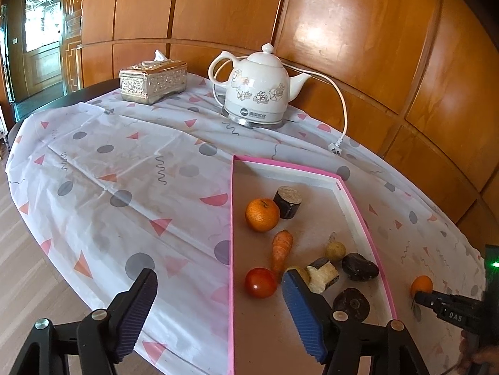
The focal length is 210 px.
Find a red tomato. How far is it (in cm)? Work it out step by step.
Location: (261, 282)
Edges: (259, 298), (262, 267)
Apparent span = √((262 − 259)² + (298 − 267)²) = 31 px
Actual span ≈ 2.9 cm
Depth = focal length × actual span ÷ apparent span = 210 × 2.9 ÷ 31 = 19.6 cm
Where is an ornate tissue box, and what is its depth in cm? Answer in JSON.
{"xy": [153, 81], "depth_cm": 44.8}
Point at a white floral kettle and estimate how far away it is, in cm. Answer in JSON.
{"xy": [257, 87], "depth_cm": 38.9}
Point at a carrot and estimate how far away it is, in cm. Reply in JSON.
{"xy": [282, 250], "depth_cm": 21.7}
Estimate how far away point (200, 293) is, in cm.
19.4
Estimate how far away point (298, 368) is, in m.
0.150
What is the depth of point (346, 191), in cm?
29.6
